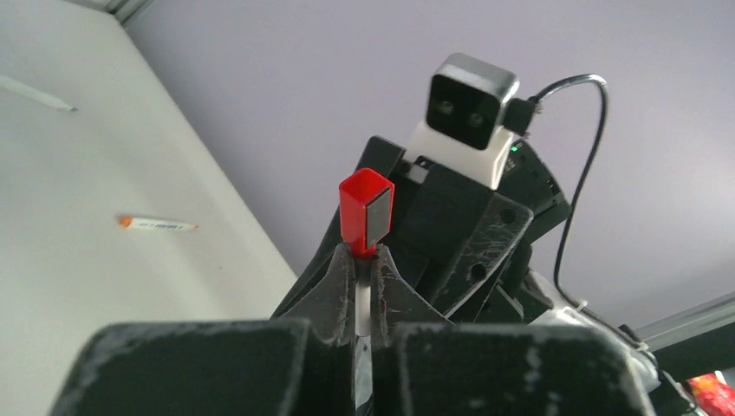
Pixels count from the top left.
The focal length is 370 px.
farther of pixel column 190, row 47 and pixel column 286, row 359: Pixel column 190, row 47
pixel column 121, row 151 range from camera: 49 cm
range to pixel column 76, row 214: 39 cm
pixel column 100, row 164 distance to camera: 45 cm
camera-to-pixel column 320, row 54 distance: 66 cm
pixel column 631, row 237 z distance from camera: 66 cm
